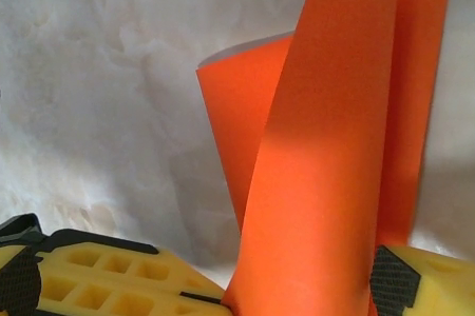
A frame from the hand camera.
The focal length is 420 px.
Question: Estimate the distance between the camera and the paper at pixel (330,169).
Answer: around 87 mm

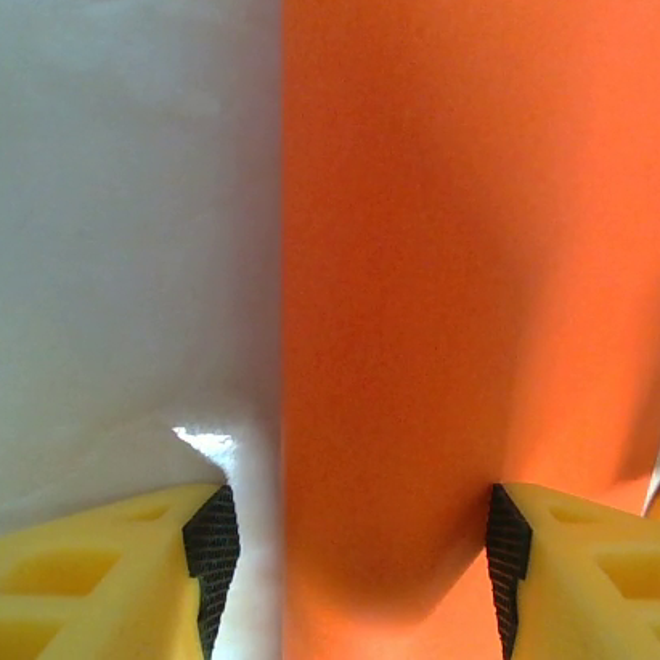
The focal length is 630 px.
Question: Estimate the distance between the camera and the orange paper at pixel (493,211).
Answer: around 93 mm

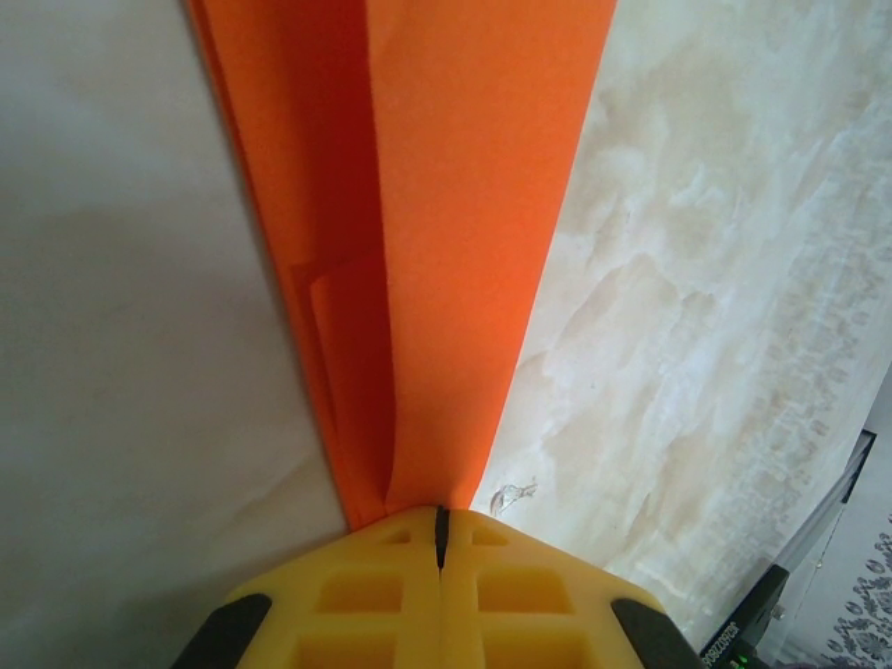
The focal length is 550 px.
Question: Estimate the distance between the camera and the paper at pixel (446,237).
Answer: around 69 mm

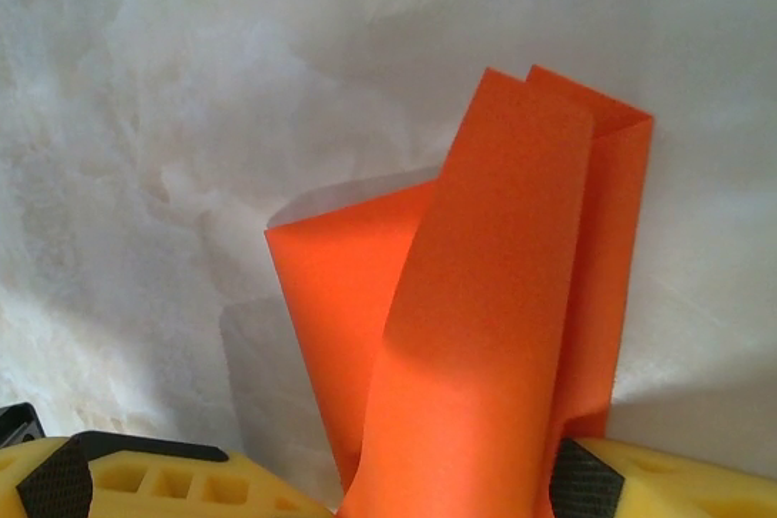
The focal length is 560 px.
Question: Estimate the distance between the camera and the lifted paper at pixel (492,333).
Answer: around 74 mm

